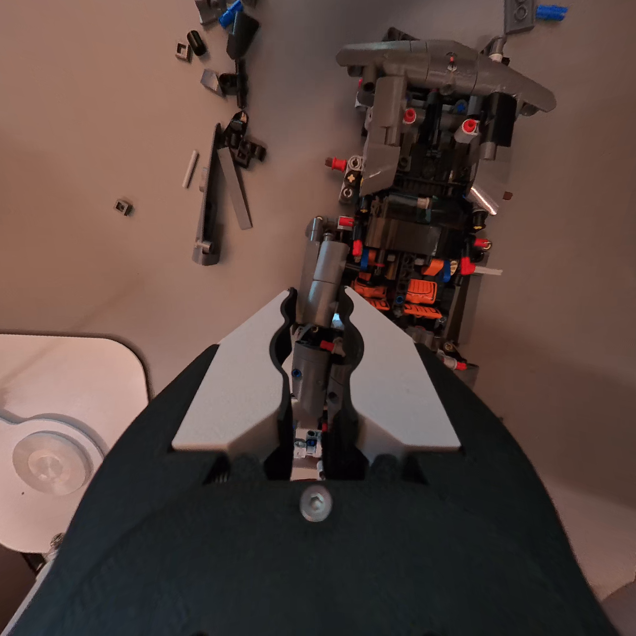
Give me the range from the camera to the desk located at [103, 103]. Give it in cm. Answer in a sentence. The z-distance from the camera to the desk located at [103, 103] is 16.7 cm.
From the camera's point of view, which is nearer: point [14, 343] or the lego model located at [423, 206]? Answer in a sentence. Looking at point [14, 343] and the lego model located at [423, 206], the camera sits closer to the lego model located at [423, 206].
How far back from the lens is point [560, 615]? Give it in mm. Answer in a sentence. From where the picture was taken, point [560, 615] is about 38 mm away.
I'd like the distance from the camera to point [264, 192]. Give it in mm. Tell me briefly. The range from the camera to point [264, 192] is 181 mm.
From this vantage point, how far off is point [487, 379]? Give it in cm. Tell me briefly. The z-distance from the camera to point [487, 379] is 21.4 cm.
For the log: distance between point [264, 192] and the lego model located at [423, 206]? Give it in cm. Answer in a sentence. Measured point to point, point [264, 192] and the lego model located at [423, 206] are 10.3 cm apart.
